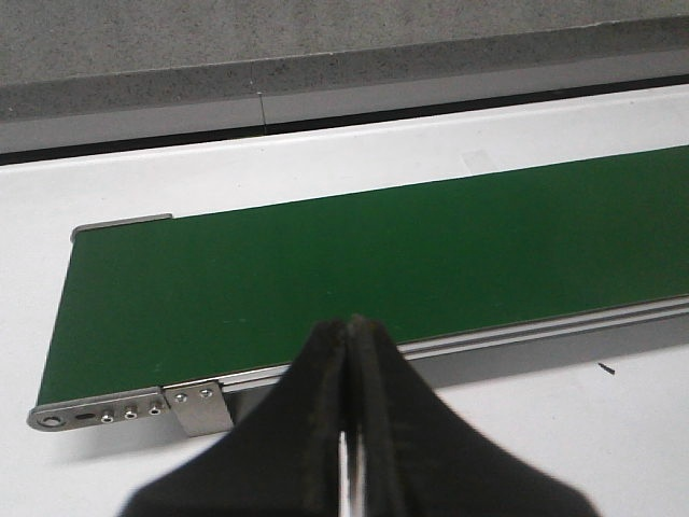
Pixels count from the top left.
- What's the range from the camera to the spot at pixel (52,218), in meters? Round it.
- Approximately 0.53m.
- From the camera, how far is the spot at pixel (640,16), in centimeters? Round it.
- Approximately 58cm.
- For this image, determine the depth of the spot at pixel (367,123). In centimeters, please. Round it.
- Approximately 63cm.
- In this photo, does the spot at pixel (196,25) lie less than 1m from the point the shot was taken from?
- Yes.
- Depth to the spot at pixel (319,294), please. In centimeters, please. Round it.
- Approximately 37cm.
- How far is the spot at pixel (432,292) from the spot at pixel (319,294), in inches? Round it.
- Approximately 3in.
